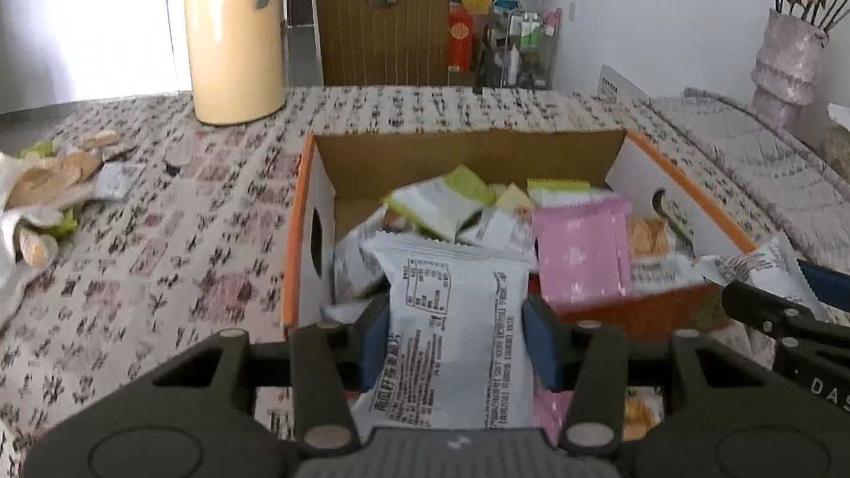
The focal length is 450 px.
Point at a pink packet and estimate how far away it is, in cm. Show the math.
Location: (584, 242)
Edge pixels: (538, 257), (627, 246)
Size in the image = sqrt((627 - 538)^2 + (257 - 246)^2) = 90 px
Physical size: about 6.1 cm
Distance from the camera = focal length * physical size / size in the image = 450 * 6.1 / 90 = 30.5 cm
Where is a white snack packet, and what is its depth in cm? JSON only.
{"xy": [457, 367], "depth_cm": 12.9}
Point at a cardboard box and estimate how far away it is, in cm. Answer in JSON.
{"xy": [344, 180], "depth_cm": 41.1}
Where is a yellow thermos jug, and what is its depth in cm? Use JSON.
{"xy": [234, 6], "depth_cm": 47.4}
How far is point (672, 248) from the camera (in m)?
0.309
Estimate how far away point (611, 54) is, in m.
1.547
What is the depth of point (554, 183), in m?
0.369
